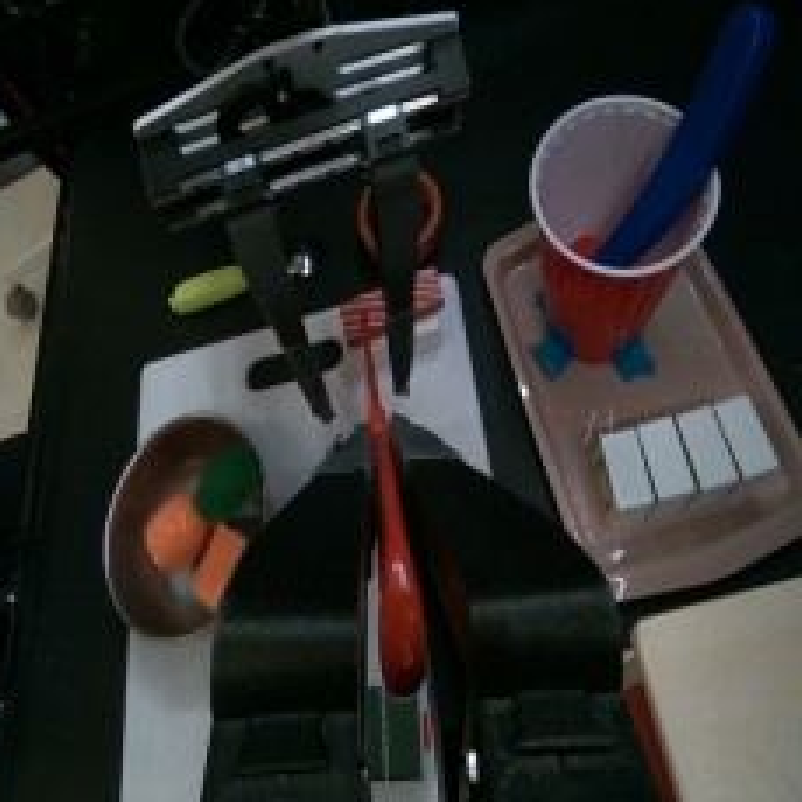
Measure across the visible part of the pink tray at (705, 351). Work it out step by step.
Real size ≈ 15.8 cm
Opposite edges: (532, 431), (758, 356)
Apparent size = √((758 - 532)² + (431 - 356)²) = 238 px
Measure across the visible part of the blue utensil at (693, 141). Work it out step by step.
Real size ≈ 2.5 cm
Opposite edges: (677, 132), (719, 156)
Apparent size = √((719 - 677)² + (156 - 132)²) = 48 px
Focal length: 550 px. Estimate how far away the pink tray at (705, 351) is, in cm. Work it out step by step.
Depth = focal length · real size / apparent size = 550 · 15.8 / 238 = 36.5 cm
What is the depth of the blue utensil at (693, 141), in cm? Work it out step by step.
Depth = focal length · real size / apparent size = 550 · 2.5 / 48 = 28.6 cm
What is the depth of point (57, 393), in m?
0.53
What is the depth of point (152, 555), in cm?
39.0
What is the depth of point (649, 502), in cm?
33.3
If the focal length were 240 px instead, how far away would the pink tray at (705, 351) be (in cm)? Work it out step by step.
Depth = focal length · real size / apparent size = 240 · 15.8 / 238 = 15.9 cm
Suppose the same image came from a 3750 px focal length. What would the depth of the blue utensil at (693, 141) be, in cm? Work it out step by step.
Depth = focal length · real size / apparent size = 3750 · 2.5 / 48 = 195.3 cm
